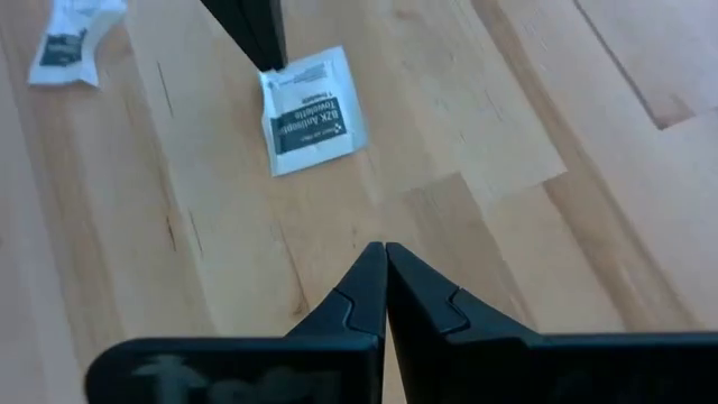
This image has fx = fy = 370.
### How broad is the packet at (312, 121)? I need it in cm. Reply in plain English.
The packet at (312, 121) is roughly 5.0 centimetres across.

